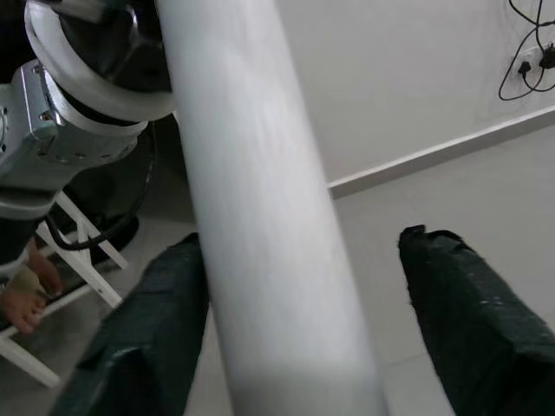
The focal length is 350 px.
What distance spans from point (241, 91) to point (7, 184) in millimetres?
183

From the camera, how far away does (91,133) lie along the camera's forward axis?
0.172m

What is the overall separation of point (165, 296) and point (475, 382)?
6.1 centimetres

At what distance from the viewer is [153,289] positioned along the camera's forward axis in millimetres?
72

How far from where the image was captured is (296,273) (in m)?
0.079

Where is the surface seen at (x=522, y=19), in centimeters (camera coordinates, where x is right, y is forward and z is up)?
(67.4, 96.9, 51.0)

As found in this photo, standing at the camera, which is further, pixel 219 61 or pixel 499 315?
pixel 219 61

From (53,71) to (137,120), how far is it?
3.6 cm

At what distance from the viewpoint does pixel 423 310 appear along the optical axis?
3.30 inches

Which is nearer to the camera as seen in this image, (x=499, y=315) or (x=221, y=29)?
(x=499, y=315)

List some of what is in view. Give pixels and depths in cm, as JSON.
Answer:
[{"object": "leg", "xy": [269, 216], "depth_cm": 8.1}]

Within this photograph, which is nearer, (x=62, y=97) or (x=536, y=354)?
(x=536, y=354)

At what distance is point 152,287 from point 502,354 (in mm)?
66

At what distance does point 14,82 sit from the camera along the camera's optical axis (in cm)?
16.8

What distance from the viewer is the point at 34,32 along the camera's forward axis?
0.454 feet

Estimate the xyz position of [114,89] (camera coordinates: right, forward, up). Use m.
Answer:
(-0.067, 0.143, 0.047)

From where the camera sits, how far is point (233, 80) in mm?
86

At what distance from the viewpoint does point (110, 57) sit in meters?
0.126
